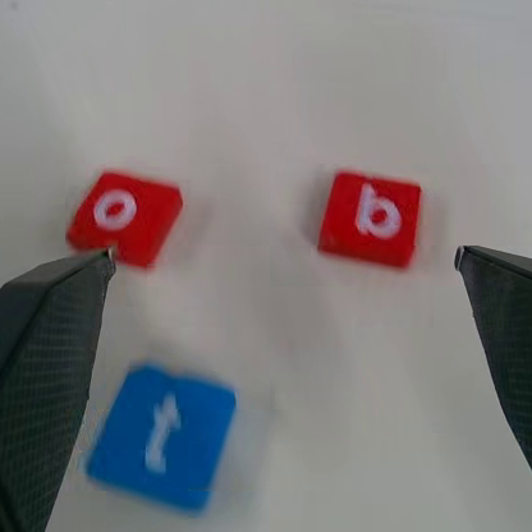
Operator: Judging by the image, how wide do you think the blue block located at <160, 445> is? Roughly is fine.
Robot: About 3 cm.
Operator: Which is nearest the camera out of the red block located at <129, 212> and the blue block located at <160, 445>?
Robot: The blue block.
